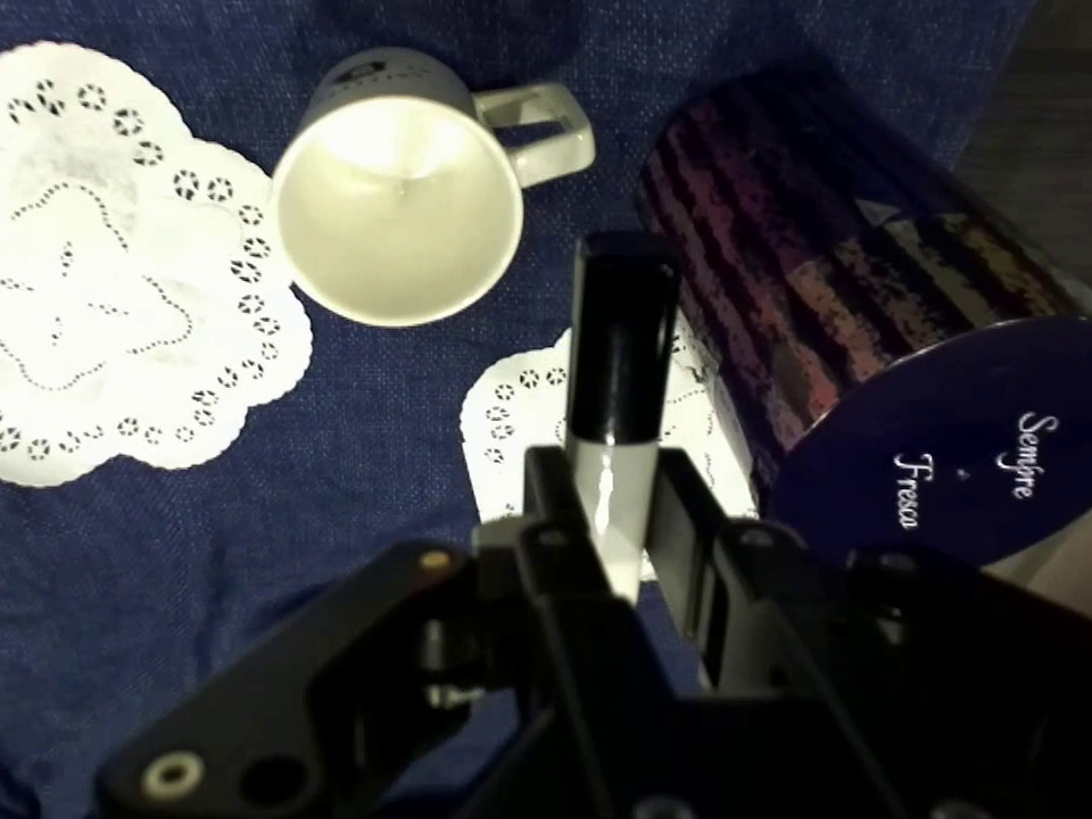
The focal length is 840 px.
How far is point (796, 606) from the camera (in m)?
0.103
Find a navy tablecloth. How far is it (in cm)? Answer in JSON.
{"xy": [389, 454], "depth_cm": 52.4}
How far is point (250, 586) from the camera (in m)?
0.600
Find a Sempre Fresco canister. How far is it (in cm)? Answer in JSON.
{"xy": [879, 313], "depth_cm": 25.0}
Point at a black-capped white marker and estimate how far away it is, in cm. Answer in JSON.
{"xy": [620, 394], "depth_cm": 15.8}
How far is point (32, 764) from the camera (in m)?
0.733
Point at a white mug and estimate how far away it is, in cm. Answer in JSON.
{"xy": [400, 217], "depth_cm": 35.9}
